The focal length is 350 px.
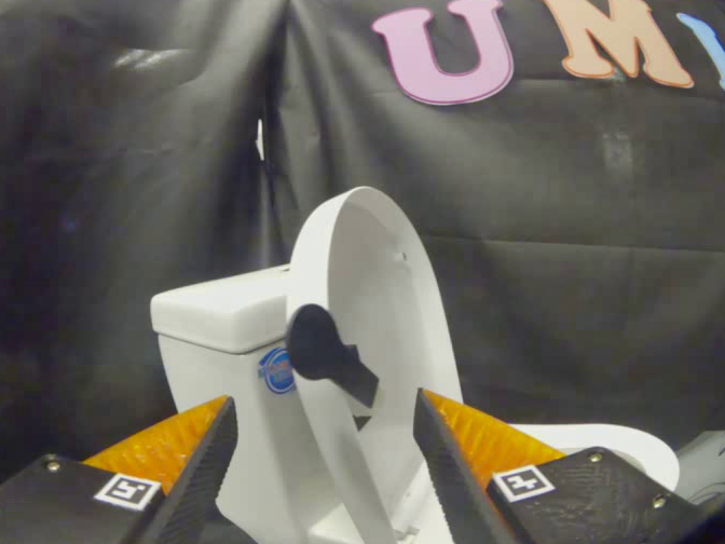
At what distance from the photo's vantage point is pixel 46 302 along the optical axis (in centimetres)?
39.1

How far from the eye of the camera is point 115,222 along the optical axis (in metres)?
0.47

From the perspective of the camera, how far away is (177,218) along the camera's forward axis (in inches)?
21.35

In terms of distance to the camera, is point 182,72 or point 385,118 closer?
point 182,72

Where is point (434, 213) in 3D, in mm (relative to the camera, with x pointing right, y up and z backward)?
(158, 146, -753)

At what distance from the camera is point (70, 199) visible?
0.41 meters

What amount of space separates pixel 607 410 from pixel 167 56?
128.4 centimetres

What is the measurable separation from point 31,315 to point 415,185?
80.6cm

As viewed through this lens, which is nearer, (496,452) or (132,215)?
(496,452)

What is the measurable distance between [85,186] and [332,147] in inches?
21.94

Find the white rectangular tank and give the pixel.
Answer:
(215, 316)

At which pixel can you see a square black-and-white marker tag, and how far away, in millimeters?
[130,491], 58 millimeters

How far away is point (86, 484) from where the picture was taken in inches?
2.16

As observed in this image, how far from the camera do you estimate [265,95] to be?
0.72 m

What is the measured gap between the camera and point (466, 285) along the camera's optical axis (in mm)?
745

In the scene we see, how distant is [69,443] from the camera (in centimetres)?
39.8

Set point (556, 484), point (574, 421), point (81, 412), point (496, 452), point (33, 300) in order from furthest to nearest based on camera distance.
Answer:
point (574, 421), point (81, 412), point (33, 300), point (496, 452), point (556, 484)

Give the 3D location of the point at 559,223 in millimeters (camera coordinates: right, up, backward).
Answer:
(399, 107, -630)

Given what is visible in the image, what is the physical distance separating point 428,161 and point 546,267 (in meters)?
0.36
